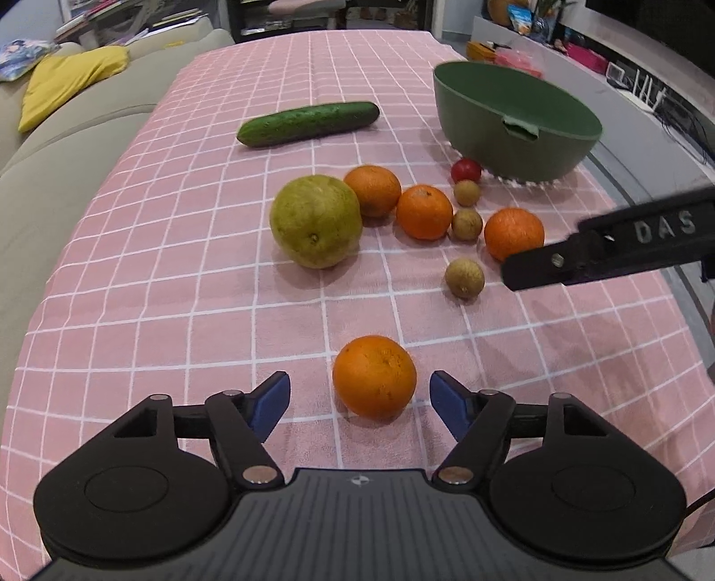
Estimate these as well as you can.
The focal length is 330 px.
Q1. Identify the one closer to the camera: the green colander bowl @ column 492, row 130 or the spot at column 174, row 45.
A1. The green colander bowl @ column 492, row 130.

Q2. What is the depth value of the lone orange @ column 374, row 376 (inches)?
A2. 6.5 inches.

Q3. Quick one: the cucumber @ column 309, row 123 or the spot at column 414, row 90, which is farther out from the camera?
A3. The spot at column 414, row 90.

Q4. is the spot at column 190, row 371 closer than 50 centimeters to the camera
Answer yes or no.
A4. Yes.

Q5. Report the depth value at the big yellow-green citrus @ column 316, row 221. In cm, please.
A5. 19.5 centimeters.

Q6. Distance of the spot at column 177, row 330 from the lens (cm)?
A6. 21.1 centimeters.

